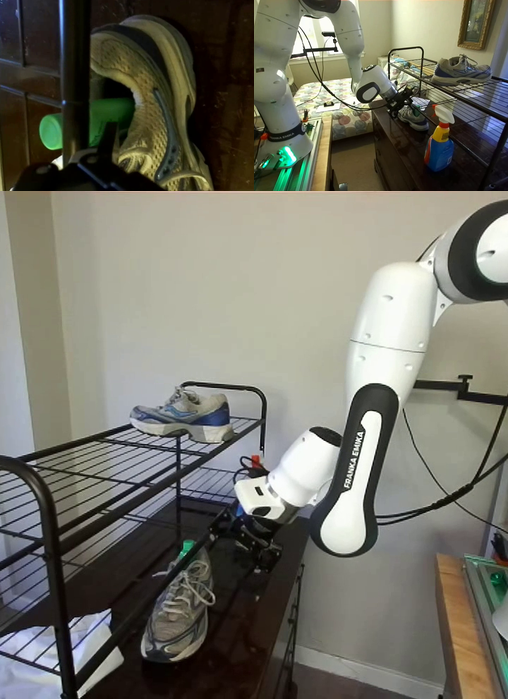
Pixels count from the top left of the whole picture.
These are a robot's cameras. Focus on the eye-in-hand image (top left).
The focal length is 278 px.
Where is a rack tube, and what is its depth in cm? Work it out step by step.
Location: (75, 52)
Opposite edges: (60, 61), (89, 61)
Span in the image = 89 - 60 = 29 px
True span ~ 1.4 cm
Distance from the camera = focal length * true span / span in the image = 278 * 1.4 / 29 = 13.4 cm
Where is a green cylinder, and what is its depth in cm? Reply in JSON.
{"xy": [110, 114], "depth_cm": 21.4}
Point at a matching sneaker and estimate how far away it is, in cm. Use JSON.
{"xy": [160, 109], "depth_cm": 21.5}
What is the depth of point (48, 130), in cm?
18.3
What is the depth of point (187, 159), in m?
0.249
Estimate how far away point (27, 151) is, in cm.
41.5
